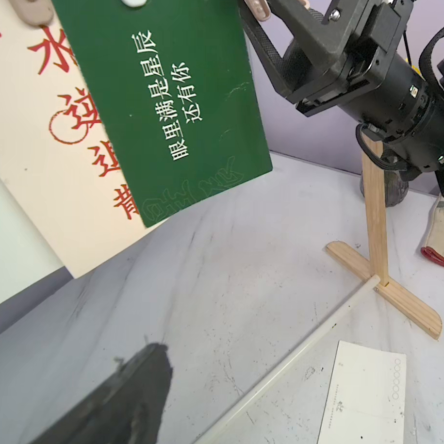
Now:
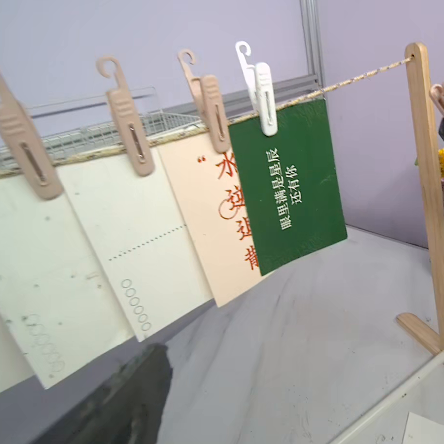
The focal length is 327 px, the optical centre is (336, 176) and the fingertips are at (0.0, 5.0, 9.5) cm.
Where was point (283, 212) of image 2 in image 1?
[173, 134]
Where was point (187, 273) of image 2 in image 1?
[3, 233]
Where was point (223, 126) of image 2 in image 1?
out of view
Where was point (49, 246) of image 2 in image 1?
out of view
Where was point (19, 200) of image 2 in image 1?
out of view
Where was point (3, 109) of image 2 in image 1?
out of view
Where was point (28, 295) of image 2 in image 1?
out of view
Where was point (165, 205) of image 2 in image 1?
out of view
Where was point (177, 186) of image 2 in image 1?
out of view
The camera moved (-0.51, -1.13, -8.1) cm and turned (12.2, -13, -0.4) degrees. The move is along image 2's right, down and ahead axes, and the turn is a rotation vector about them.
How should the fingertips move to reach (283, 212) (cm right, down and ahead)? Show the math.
In image 1: (173, 134)
Lens distortion: small
With the camera's turn undone = (173, 134) rotated by (-12.2, 13, 0.4) degrees = (258, 204)
Shift in x = 258 - 283 = -25 px
Pixels from centre = 258 - 336 = -78 px
Depth = (focal length × move right - pixels from centre × move ahead) / shift = (327 × (-0.51) - (-78) × (-8.1)) / (-25) = (-166.77 - 631.8) / (-25) = -798.57 / (-25) = 31.9 cm
Right of the camera ≈ -5.2 cm
Down from the camera ≈ 3.3 cm
From the fingertips = (right, down, depth) - fingertips = (-5.2, 3.3, 31.9) - (0.0, 5.0, 9.5) = (-5.2, -1.7, 22.4) cm
Between the fingers? no
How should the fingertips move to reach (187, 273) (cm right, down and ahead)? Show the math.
In image 1: (3, 233)
Lens distortion: small
With the camera's turn undone = (3, 233) rotated by (-12.2, 13, 0.4) degrees = (114, 290)
Shift in x = 114 - 187 = -73 px
Pixels from centre = 114 - 336 = -222 px
Depth = (focal length × move right - pixels from centre × move ahead) / shift = (327 × (-0.51) - (-222) × (-8.1)) / (-73) = (-166.77 - 1798.2) / (-73) = -1964.97 / (-73) = 26.9 cm
Right of the camera ≈ -12.3 cm
Down from the camera ≈ 7.5 cm
From the fingertips = (right, down, depth) - fingertips = (-12.3, 7.5, 26.9) - (0.0, 5.0, 9.5) = (-12.3, 2.5, 17.4) cm
Between the fingers? no
